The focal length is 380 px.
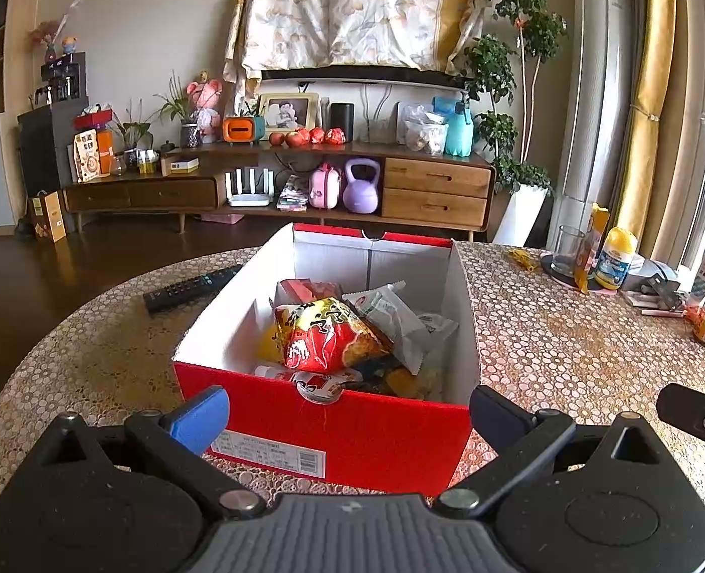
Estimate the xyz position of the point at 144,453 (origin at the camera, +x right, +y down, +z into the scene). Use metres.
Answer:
(-0.050, 0.039, 0.073)

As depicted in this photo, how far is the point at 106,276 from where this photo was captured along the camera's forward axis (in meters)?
1.456

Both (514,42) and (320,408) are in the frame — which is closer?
(320,408)

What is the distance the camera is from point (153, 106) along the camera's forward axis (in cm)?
178.1

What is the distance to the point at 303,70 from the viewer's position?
1.638 meters

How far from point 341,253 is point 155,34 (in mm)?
2102

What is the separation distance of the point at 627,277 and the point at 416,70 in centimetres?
144.7

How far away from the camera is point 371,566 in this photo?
0.043 metres

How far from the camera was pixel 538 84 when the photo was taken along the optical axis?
1441 millimetres

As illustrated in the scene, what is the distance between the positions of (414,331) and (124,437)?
269mm

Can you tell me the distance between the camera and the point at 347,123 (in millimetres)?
1735

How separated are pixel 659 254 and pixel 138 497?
1878 mm

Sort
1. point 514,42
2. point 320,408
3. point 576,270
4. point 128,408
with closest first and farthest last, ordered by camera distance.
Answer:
point 320,408 < point 128,408 < point 576,270 < point 514,42

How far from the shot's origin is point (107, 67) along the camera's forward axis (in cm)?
165.2

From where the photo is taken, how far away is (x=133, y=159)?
5.873ft

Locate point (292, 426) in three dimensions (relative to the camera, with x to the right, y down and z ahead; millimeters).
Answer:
(-39, 91, 232)

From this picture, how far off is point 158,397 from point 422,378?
0.833 ft

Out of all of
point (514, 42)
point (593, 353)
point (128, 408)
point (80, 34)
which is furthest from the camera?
point (80, 34)

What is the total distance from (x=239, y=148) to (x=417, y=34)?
1013 mm

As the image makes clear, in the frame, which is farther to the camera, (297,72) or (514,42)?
(297,72)

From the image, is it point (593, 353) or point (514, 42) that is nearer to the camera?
point (593, 353)

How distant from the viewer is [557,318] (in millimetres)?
481

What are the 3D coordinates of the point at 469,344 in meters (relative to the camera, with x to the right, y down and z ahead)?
(0.089, 0.044, 0.274)
